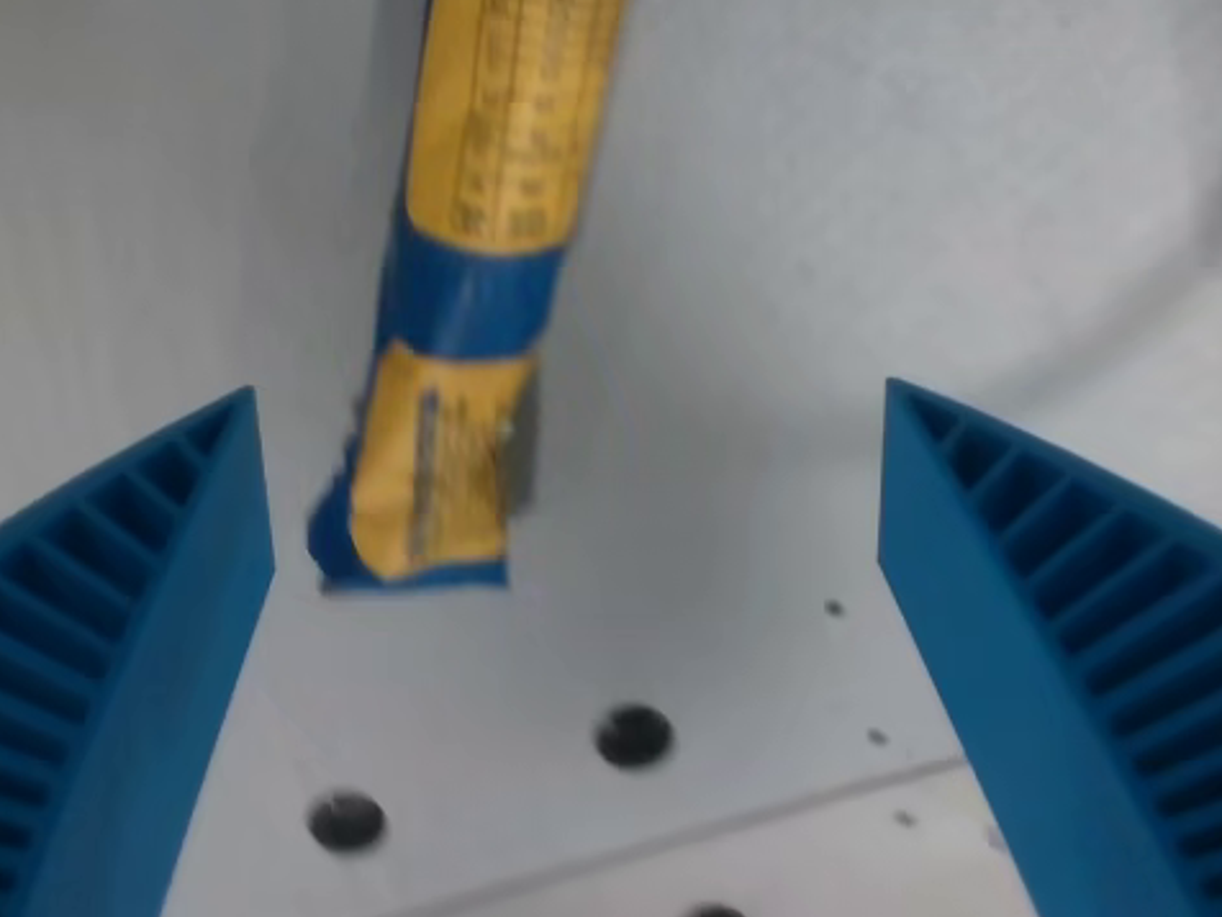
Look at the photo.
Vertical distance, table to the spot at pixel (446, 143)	3.1 centimeters.
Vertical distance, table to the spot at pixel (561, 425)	0.0 centimeters.
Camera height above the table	28.9 centimeters.
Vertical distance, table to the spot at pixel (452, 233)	3.4 centimeters.
